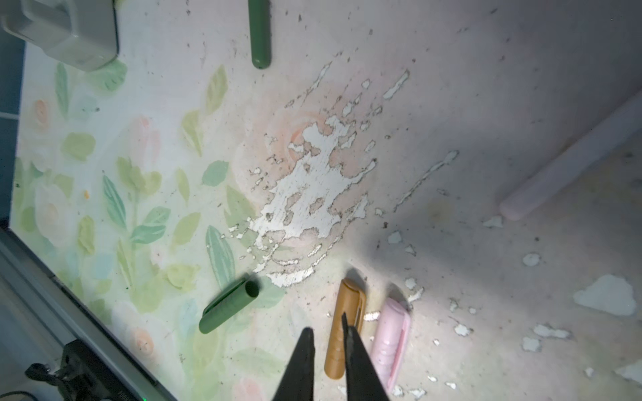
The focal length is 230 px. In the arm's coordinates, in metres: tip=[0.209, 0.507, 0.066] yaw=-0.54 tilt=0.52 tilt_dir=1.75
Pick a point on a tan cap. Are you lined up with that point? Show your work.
Tan cap: pixel (353, 294)
Where the gripper would land: (347, 297)
Gap right in the picture ≈ 0.003 m
Gap up in the picture ≈ 0.002 m
Picture right, in the arm's axes = (cos(yaw), sin(yaw)) = (cos(-0.54), sin(-0.54)) = (0.858, -0.514)
Picture up, in the arm's axes = (-sin(yaw), cos(yaw)) = (0.514, 0.858)
Move = gap right · picture right + gap up · picture up = 0.003 · (0.858, -0.514) + 0.002 · (0.514, 0.858) = (0.004, 0.000) m
Goal = tip + move = (0.209, 0.507) + (0.004, 0.000) = (0.213, 0.507) m
Distance to move = √(0.004² + 0.000²) = 0.004 m
Lined up (within 0.02 m)? 0.004 < 0.02, so yes
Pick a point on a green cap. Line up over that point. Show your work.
Green cap: pixel (229, 308)
Where the gripper would land: (347, 297)
Gap right in the picture ≈ -0.086 m
Gap up in the picture ≈ -0.020 m
Picture right, in the arm's axes = (cos(yaw), sin(yaw)) = (cos(-0.54), sin(-0.54)) = (0.858, -0.514)
Picture up, in the arm's axes = (-sin(yaw), cos(yaw)) = (0.514, 0.858)
Move = gap right · picture right + gap up · picture up = -0.086 · (0.858, -0.514) + (-0.020) · (0.514, 0.858) = (-0.084, 0.027) m
Goal = tip + move = (0.209, 0.507) + (-0.084, 0.027) = (0.125, 0.534) m
Distance to move = √((-0.084)² + 0.027²) = 0.088 m
Lined up before the move (within 0.02 m)? 0.088 ≥ 0.02, so no
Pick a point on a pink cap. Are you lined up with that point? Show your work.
Pink cap: pixel (390, 336)
Where the gripper would land: (347, 297)
Gap right in the picture ≈ 0.023 m
Gap up in the picture ≈ -0.018 m
Picture right, in the arm's axes = (cos(yaw), sin(yaw)) = (cos(-0.54), sin(-0.54)) = (0.858, -0.514)
Picture up, in the arm's axes = (-sin(yaw), cos(yaw)) = (0.514, 0.858)
Move = gap right · picture right + gap up · picture up = 0.023 · (0.858, -0.514) + (-0.018) · (0.514, 0.858) = (0.010, -0.027) m
Goal = tip + move = (0.209, 0.507) + (0.010, -0.027) = (0.219, 0.480) m
Distance to move = √(0.010² + (-0.027)²) = 0.029 m
Lined up (within 0.02 m)? 0.029 ≥ 0.02, so no
